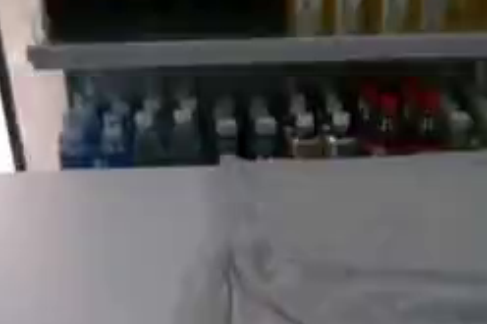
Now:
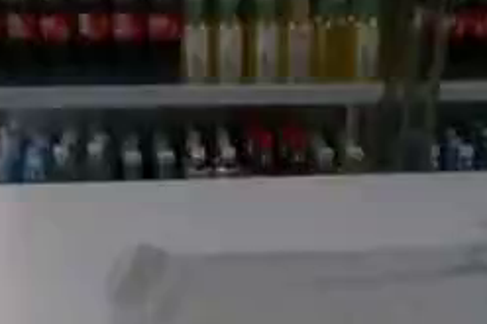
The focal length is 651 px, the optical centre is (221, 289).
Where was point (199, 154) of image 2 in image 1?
[305, 121]
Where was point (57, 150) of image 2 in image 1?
[139, 118]
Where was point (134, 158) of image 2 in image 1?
[228, 127]
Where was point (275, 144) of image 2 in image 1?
[399, 108]
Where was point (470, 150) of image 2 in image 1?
out of view
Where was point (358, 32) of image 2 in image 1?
out of view
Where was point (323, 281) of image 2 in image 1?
out of view
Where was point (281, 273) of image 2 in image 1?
out of view
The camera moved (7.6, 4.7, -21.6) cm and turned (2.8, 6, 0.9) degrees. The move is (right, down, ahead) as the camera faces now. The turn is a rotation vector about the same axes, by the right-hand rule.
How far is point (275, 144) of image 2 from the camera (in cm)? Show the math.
Match in image 1: (399, 108)
Lens distortion: small
With the camera's turn undone = (399, 108) rotated by (-2.8, -6, -0.9) degrees = (323, 143)
Disparity in x = 323 - 275 = 48 px
Pixels from centre = 323 - 221 = 102 px
Depth = (focal length × move right - pixels from centre × move ahead) / disparity = (651 × 7.6 - 102 × (-21.6)) / 48 = (4947.6 - (-2203.2)) / 48 = 7150.8 / 48 = 149.0 cm
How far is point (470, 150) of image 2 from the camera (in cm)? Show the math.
Match in image 1: out of view, so can't triangulate
Depth by eye ≈ 148.7 cm
